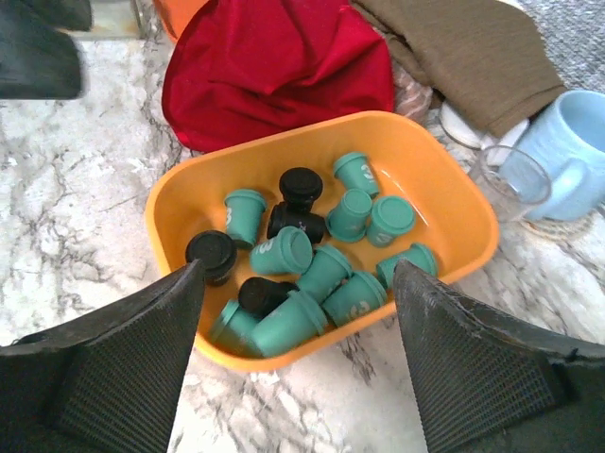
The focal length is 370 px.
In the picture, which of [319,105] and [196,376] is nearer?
[196,376]

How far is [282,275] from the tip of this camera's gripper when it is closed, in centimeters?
15.1

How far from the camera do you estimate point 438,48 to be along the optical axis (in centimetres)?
35.9

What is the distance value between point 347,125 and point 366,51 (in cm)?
9.3

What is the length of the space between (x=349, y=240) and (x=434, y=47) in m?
0.21

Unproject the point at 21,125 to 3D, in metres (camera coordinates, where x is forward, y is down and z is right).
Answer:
(0.352, -0.099, -0.272)

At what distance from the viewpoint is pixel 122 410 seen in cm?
8.3

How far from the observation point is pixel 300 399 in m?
0.26

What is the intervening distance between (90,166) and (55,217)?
0.06 meters

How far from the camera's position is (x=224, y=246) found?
0.26m

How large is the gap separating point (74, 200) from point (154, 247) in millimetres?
137

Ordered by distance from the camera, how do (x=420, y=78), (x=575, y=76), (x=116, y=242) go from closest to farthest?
(x=116, y=242) < (x=420, y=78) < (x=575, y=76)

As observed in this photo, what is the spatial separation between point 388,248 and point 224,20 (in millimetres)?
280

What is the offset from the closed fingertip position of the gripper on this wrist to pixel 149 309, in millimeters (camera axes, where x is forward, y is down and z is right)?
(-52, 3, -35)

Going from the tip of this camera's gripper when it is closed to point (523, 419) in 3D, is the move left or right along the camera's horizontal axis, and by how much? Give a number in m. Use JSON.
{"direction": "right", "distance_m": 0.045}

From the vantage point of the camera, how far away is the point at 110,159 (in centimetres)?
34.5

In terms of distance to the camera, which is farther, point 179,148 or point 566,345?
point 179,148

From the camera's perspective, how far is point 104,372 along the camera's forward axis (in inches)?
2.96

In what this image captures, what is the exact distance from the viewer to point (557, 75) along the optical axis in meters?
0.35

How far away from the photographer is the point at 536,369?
61 millimetres

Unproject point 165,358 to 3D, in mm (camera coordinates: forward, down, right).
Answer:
(109, 38, -41)

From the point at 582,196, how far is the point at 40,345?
401mm

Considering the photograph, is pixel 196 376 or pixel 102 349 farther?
pixel 196 376

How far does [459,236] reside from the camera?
312 mm

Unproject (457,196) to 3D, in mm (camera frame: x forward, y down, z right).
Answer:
(310, -27, 128)

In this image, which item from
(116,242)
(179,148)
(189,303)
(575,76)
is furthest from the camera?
(575,76)

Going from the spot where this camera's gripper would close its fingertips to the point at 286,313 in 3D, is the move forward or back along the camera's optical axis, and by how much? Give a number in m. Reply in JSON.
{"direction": "forward", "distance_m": 0.087}
